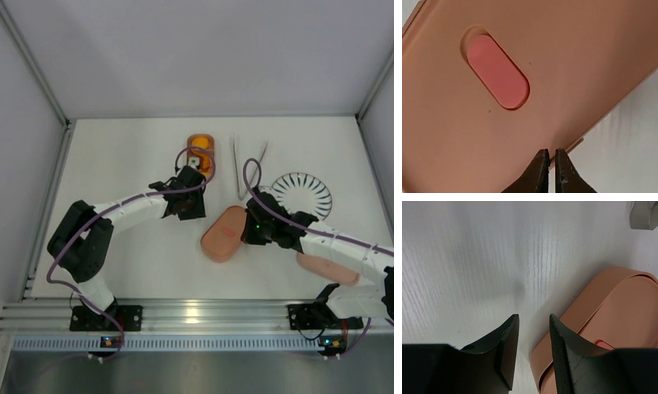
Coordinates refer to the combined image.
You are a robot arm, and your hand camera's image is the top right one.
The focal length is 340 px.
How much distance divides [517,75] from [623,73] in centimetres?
5.0

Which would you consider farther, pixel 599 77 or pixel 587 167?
pixel 587 167

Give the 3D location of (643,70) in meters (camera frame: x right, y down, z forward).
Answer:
(0.044, -0.010, 0.130)

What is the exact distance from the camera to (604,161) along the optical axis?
20.7 cm

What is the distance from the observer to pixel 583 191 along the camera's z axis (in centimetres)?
9.4

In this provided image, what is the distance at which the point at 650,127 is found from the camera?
0.189m

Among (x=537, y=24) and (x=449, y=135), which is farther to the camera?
(x=449, y=135)

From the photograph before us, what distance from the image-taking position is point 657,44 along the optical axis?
0.125m

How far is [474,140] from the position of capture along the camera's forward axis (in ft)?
0.586

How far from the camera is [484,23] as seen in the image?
163 mm

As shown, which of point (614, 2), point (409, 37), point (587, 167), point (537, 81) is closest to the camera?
point (614, 2)

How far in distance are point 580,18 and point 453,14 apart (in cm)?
6.6

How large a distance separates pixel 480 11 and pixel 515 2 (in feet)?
0.065

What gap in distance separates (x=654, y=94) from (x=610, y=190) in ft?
0.225

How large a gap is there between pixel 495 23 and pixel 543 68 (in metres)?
0.031

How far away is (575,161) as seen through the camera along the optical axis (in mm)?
216

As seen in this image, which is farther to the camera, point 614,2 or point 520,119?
point 520,119

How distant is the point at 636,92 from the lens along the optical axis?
0.187m

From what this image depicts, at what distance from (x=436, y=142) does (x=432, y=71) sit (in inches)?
1.53

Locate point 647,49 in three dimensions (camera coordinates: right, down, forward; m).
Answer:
(0.045, -0.018, 0.128)

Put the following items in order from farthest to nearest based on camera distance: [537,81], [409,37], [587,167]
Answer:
[587,167] → [409,37] → [537,81]

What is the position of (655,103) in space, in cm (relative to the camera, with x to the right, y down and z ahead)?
(7.0, 0.4, 18.4)

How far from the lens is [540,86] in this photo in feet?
0.509
